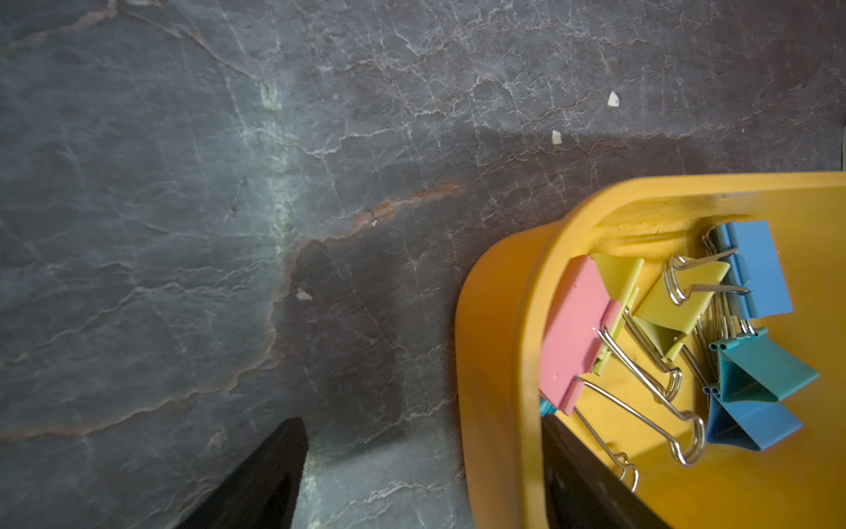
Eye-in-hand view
finger-to-blue clip at (747, 425) gap:
0.203 meters
